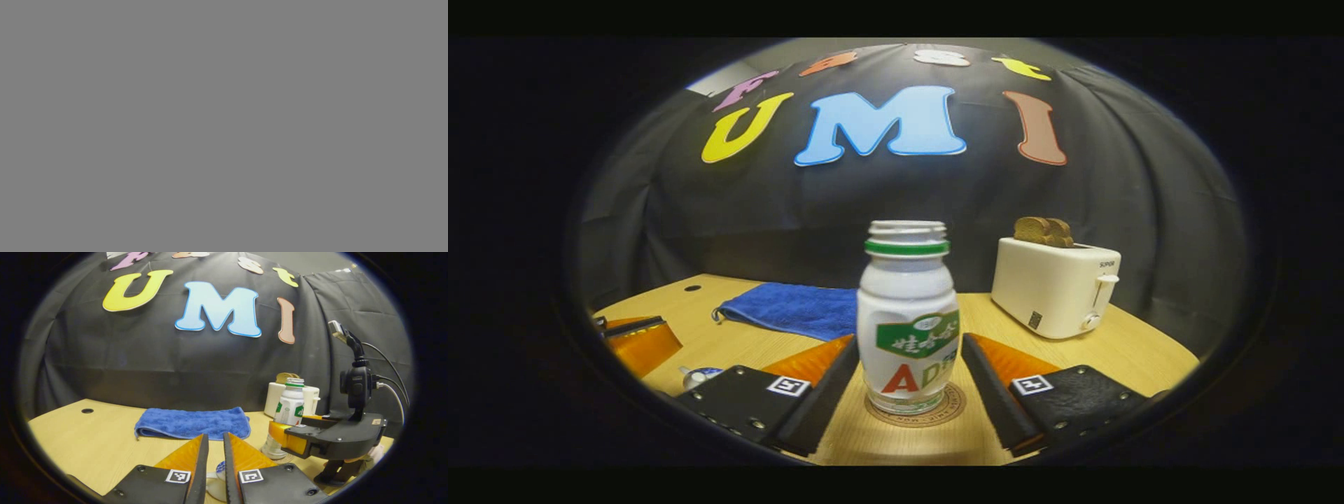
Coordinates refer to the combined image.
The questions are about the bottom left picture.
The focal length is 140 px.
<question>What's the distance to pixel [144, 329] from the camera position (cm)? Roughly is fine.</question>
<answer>The camera is 50 centimeters from pixel [144, 329].</answer>
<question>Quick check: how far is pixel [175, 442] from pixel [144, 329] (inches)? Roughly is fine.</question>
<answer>I'd say 21 inches.</answer>
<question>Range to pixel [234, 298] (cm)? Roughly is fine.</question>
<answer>Maybe 57 centimeters.</answer>
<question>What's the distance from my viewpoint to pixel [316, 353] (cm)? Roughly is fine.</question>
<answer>Somewhere near 73 centimeters.</answer>
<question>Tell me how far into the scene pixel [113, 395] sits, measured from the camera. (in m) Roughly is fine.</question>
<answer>That's 0.49 meters.</answer>
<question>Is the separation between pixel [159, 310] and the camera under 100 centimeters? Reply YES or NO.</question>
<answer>YES</answer>
